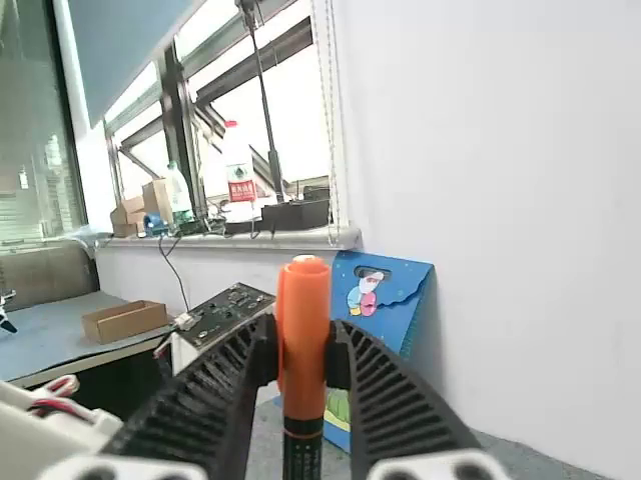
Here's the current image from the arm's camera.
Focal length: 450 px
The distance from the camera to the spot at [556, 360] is 510 millimetres.
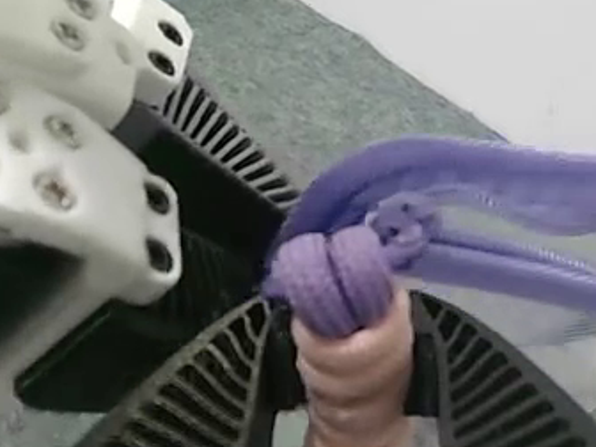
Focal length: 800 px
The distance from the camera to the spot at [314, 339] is 113 millimetres.
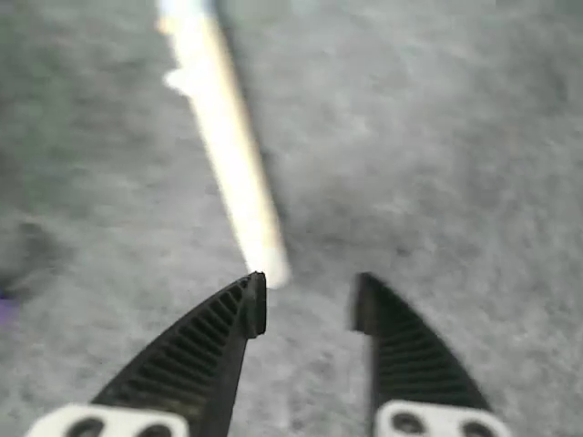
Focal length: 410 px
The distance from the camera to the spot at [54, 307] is 144 millimetres.
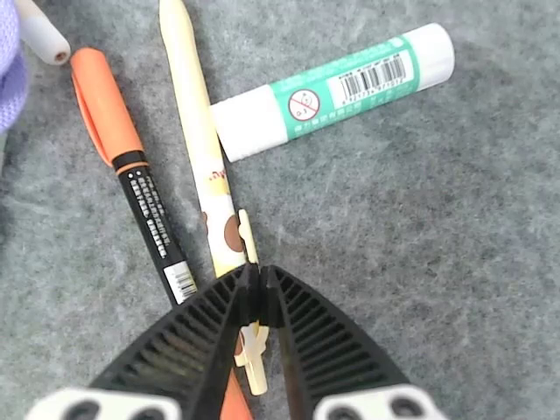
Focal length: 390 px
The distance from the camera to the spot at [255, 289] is 126 millimetres.
